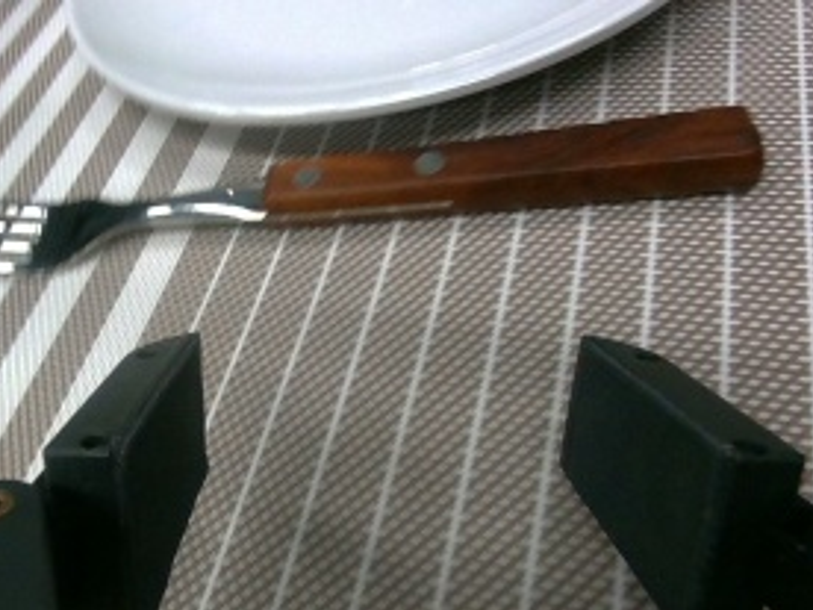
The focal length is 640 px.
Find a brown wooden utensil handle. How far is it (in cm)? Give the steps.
Pixel: (676, 154)
Edge pixels: (266, 202), (757, 145)
Size in pixels = sqrt((757 - 266)^2 + (202 - 145)^2) = 494 px
Actual size ≈ 9.6 cm
Depth = focal length * actual size / size in pixels = 640 * 9.6 / 494 = 12.4 cm
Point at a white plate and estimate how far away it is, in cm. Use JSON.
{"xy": [222, 60], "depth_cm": 17.8}
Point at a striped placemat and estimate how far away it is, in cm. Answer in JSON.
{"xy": [405, 576], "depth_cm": 10.3}
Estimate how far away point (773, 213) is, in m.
0.118
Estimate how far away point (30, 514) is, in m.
0.063
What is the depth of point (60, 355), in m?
0.147
